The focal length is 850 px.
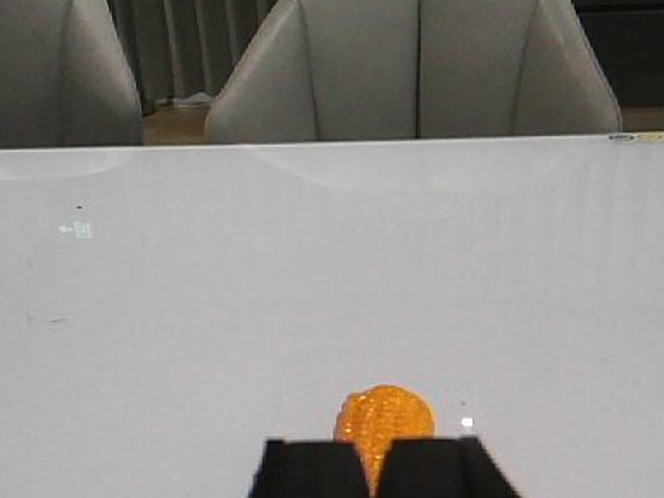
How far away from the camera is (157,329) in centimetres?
54.4

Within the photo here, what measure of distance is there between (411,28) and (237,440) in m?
0.705

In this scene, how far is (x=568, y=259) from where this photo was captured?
0.606m

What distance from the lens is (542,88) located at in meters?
0.984

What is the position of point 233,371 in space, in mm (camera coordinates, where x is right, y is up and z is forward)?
(-57, -71, 493)

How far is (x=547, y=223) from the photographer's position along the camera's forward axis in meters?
0.674

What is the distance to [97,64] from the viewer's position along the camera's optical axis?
1103 millimetres

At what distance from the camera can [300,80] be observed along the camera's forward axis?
1015 millimetres

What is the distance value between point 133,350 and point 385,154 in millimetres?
416

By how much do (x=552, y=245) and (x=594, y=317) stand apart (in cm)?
11.6

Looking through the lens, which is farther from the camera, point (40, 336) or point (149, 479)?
point (40, 336)

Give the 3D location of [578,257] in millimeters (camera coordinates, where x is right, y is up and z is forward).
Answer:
(178, -6, 608)

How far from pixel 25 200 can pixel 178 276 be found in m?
0.243

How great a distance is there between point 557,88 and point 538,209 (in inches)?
12.53

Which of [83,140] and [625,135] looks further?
[83,140]

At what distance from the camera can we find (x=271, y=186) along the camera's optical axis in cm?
78.5

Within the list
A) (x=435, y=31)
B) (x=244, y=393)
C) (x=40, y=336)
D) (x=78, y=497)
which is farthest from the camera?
(x=435, y=31)

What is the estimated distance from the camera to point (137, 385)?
19.08 inches

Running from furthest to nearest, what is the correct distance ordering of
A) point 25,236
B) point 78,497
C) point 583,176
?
1. point 583,176
2. point 25,236
3. point 78,497

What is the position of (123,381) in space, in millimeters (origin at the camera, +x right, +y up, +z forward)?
(-119, -76, 487)

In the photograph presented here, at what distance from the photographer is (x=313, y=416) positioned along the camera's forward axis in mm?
446

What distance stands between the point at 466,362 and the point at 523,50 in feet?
2.005

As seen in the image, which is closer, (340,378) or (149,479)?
(149,479)
